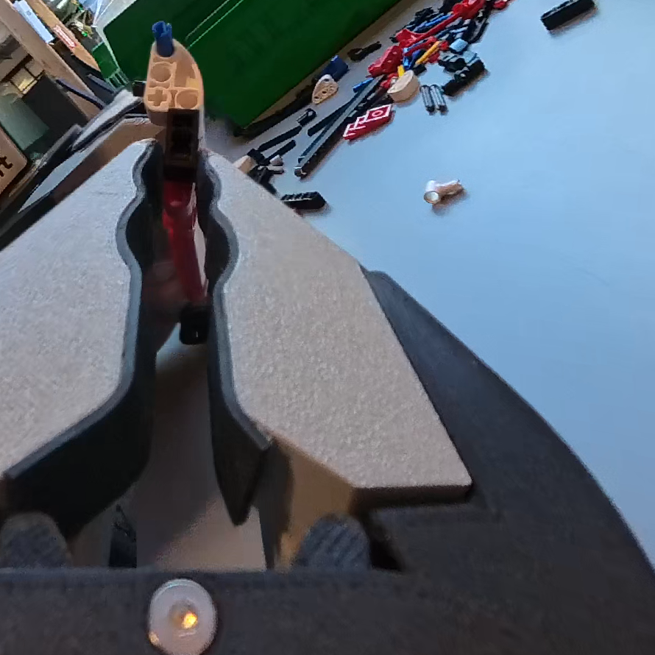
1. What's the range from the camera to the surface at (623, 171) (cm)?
22.5 cm.
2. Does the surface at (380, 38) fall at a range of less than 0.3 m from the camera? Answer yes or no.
No.
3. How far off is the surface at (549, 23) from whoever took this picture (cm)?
32.6 cm.
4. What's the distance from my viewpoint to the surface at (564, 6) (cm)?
31.9 cm.
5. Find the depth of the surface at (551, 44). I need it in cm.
31.9 cm.
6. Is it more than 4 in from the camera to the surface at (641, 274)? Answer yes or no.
Yes.
